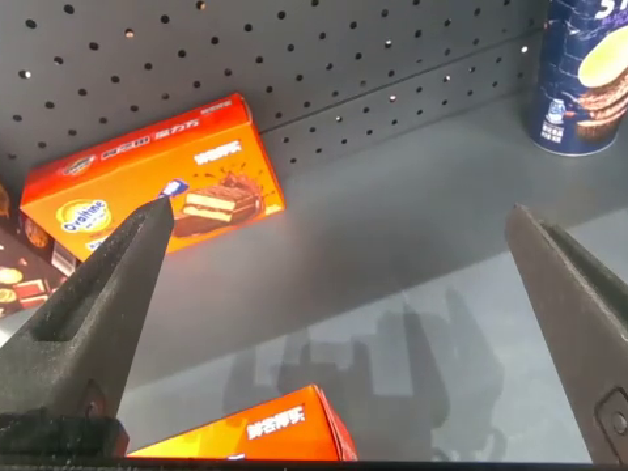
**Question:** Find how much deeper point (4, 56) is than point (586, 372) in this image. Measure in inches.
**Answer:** around 7.0 inches

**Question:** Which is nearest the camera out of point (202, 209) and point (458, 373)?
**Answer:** point (458, 373)

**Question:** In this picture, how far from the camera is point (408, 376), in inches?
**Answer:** around 11.0 inches

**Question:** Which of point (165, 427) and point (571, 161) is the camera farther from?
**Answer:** point (571, 161)

